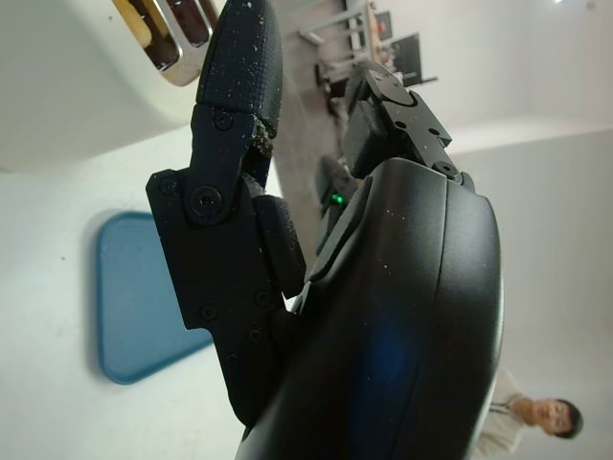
The spot at pixel [547, 39] is farther from the camera than the spot at pixel [100, 144] by 2.26 meters.
The spot at pixel [529, 444] and the spot at pixel [591, 71] differ in depth, and the closer of them is the spot at pixel [591, 71].
Seen from the camera, the spot at pixel [53, 41] lies at a depth of 0.12 meters.
Along the camera's viewing axis, the spot at pixel [514, 362] is 2.77 meters out.
The spot at pixel [65, 212] lies at roughly 0.24 meters from the camera.
A straight line from the spot at pixel [65, 212] to the spot at pixel [591, 71] would be 3.65 meters long.
A straight line from the spot at pixel [514, 362] to the spot at pixel [529, 444] would be 0.80 meters long.
